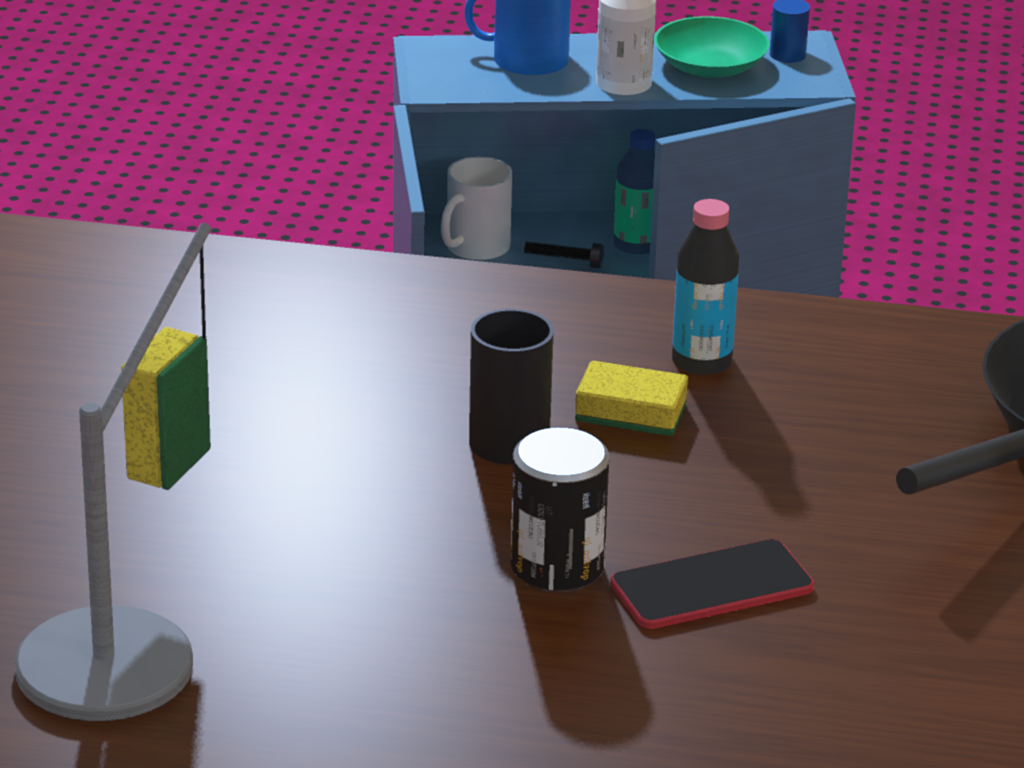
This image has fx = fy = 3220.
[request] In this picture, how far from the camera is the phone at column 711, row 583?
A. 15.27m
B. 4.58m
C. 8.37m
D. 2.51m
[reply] D. 2.51m
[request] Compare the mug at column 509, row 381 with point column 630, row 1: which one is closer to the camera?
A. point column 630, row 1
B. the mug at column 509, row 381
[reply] B. the mug at column 509, row 381
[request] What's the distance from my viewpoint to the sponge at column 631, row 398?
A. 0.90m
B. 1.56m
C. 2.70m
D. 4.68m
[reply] C. 2.70m
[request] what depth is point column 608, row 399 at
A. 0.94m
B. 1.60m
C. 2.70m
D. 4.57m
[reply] C. 2.70m
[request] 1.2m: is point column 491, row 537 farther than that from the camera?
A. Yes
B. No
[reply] A. Yes
